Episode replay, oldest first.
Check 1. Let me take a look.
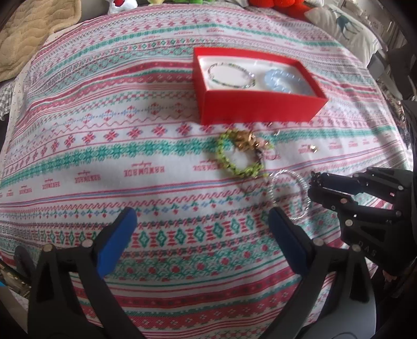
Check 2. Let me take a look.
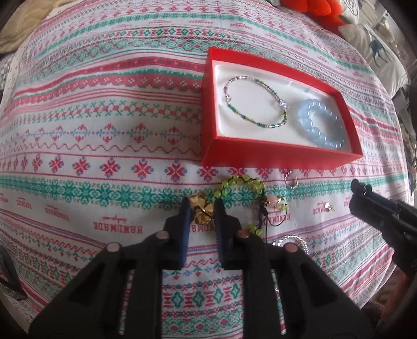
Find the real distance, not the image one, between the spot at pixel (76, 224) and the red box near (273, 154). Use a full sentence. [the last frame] In the real scene, the spot at pixel (76, 224) and the red box near (273, 154) are separated by 6.7 in, point to point.
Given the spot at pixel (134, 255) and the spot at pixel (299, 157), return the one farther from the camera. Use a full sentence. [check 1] Depth comparison of the spot at pixel (134, 255) and the spot at pixel (299, 157): the farther is the spot at pixel (299, 157).
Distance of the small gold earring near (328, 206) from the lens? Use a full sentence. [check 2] The image puts the small gold earring near (328, 206) at a depth of 6.1 in.
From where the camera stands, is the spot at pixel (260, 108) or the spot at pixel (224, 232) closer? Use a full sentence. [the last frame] Of the spot at pixel (260, 108) and the spot at pixel (224, 232), the shallower in depth is the spot at pixel (224, 232).
